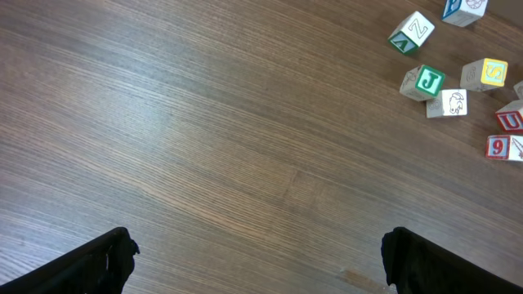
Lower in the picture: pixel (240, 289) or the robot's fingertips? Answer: Pixel (240, 289).
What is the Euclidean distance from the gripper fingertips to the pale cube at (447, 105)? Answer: 0.317 m.
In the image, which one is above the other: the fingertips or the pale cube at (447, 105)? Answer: The pale cube at (447, 105).
